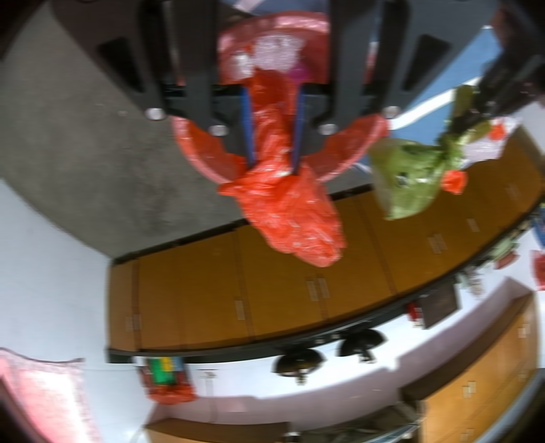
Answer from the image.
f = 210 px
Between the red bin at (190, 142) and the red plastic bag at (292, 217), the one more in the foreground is the red plastic bag.
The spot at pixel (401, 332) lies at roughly 120.2 centimeters from the camera.
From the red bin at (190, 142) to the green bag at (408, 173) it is 23.4 centimeters.
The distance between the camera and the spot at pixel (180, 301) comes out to 106.5 centimeters.
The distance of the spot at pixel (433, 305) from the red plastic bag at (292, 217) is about 175.9 centimeters.
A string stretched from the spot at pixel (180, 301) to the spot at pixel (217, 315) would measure 25.3 centimeters.
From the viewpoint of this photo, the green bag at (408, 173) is 13.4 centimeters away.
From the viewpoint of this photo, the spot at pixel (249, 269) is 110.2 centimeters away.
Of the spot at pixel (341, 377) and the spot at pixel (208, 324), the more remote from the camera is the spot at pixel (341, 377).
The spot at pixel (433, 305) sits 118.4 centimeters from the camera.
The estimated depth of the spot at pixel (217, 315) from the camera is 99.9 centimeters.
